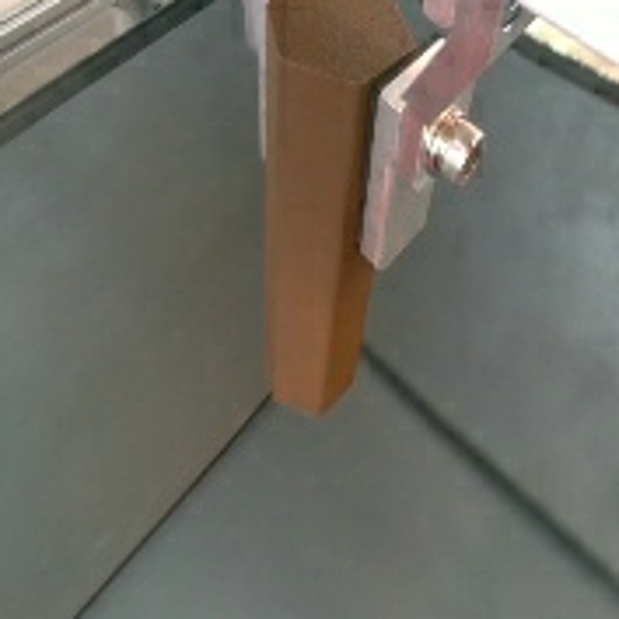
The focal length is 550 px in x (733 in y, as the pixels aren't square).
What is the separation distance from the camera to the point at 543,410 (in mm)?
374

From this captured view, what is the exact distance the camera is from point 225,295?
1.318 feet

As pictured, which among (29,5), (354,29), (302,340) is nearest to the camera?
(354,29)

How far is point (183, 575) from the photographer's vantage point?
36.7 centimetres

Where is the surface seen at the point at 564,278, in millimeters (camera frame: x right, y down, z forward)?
(172, -16, 370)

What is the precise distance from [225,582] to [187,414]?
0.291 feet

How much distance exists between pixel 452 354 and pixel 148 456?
223mm

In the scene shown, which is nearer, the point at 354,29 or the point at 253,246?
the point at 354,29

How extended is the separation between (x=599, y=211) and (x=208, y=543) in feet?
1.022

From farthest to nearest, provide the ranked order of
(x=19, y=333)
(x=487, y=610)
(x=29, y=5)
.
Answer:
(x=29, y=5), (x=487, y=610), (x=19, y=333)

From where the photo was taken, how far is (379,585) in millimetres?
362

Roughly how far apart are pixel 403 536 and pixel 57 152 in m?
0.296

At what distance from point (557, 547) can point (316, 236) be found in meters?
0.313

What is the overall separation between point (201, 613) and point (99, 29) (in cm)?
68.5

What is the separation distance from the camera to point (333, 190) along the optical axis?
13.2 cm

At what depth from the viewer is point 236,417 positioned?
40.8 centimetres

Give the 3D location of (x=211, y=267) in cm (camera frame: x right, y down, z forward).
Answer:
(-7.1, -2.3, 39.5)

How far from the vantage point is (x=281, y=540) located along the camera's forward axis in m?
0.377

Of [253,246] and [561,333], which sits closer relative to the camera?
[561,333]

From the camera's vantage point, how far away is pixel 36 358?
0.334 metres

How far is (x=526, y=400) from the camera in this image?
14.93 inches

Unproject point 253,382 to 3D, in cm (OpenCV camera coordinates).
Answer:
(-4.2, 4.2, 41.6)
